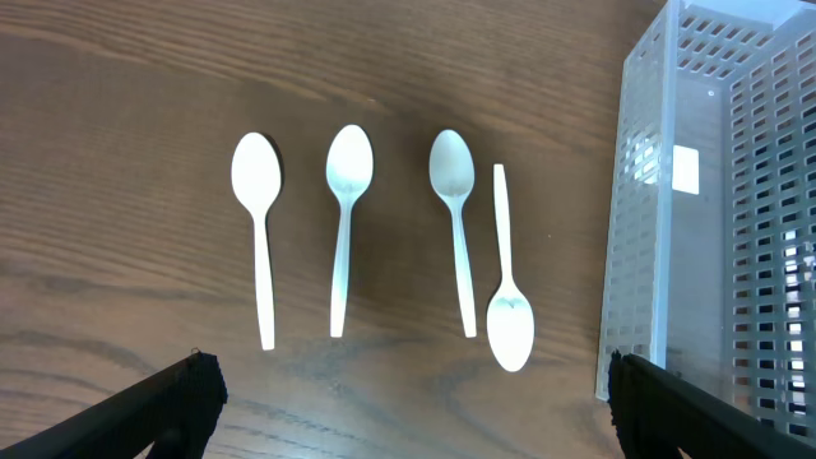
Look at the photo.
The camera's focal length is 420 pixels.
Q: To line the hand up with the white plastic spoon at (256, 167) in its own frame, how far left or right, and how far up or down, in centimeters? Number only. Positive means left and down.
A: (+12.3, +2.8)
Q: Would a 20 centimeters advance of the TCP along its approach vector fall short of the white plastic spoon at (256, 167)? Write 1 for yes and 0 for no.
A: 1
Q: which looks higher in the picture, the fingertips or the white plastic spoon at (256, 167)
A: the white plastic spoon at (256, 167)
